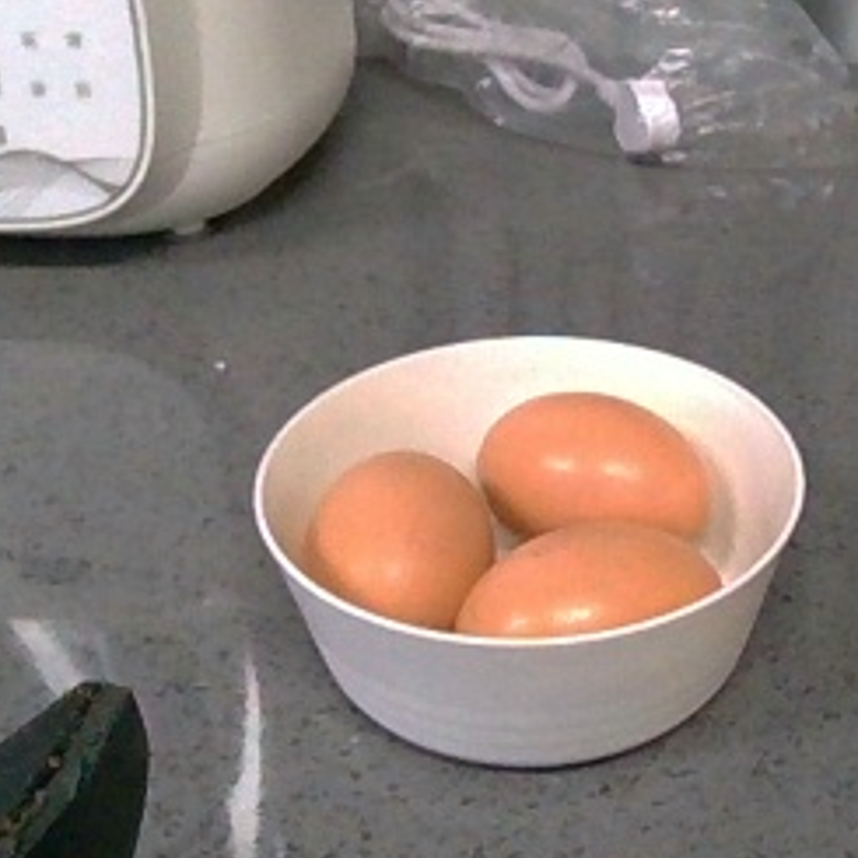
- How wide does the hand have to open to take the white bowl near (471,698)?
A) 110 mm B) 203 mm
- A
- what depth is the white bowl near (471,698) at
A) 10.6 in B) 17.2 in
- A
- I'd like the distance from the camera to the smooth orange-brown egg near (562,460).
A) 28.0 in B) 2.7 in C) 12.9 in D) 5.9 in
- C
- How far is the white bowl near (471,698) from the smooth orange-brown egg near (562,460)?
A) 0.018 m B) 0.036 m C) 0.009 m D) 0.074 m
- D
